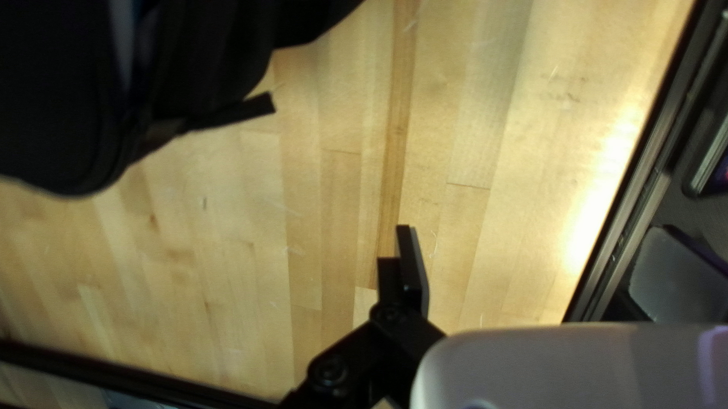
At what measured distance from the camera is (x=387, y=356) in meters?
0.097

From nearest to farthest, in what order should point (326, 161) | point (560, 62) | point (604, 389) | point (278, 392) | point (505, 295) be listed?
point (604, 389), point (560, 62), point (326, 161), point (505, 295), point (278, 392)

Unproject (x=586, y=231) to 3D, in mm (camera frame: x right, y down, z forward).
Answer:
(146, 11, 255)

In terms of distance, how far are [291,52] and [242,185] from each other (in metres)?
0.105

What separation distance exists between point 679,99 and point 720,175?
0.045 m

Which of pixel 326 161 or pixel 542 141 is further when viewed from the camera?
pixel 326 161

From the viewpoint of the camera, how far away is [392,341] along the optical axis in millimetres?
95

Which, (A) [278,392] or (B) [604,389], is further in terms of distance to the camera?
(A) [278,392]

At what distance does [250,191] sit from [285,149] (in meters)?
0.048

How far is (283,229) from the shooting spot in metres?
0.306

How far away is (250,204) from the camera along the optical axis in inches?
11.80

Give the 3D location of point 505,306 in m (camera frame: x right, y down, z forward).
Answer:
(0.109, 0.070, 0.298)

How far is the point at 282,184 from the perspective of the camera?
285 mm

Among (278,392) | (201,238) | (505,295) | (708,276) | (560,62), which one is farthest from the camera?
(278,392)

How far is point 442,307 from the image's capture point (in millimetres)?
311

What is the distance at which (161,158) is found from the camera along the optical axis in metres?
0.295

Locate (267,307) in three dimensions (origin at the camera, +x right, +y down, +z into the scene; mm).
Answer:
(-85, 84, 354)

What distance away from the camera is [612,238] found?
0.826 ft

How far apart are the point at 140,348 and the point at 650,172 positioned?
487 mm

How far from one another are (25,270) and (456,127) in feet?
1.463

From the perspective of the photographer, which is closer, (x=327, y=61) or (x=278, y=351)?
(x=327, y=61)

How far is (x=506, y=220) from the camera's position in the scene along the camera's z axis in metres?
0.263

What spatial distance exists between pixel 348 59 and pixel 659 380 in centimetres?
21.1
